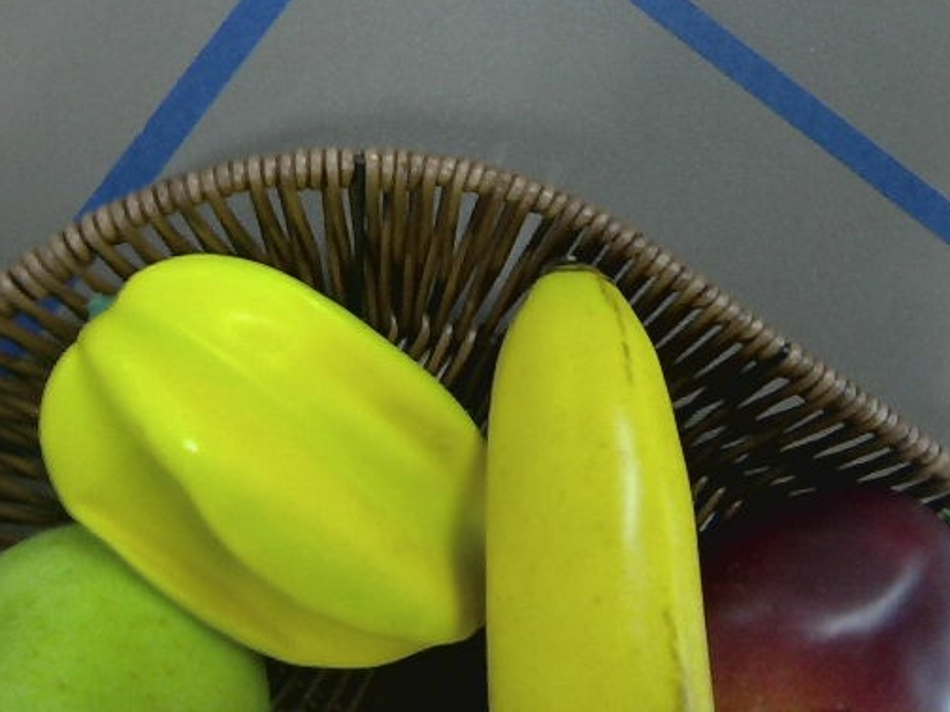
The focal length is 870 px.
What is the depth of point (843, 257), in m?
0.24
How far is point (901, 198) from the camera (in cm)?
24.3
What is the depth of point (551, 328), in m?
0.17
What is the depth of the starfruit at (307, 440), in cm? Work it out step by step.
True span ≈ 6.2 cm
Endpoints: (185, 606), (383, 337)
Apparent span = sqrt((383 - 185)^2 + (606 - 337)^2) = 334 px
Depth = focal length * true span / apparent span = 870 * 6.2 / 334 = 16.1 cm
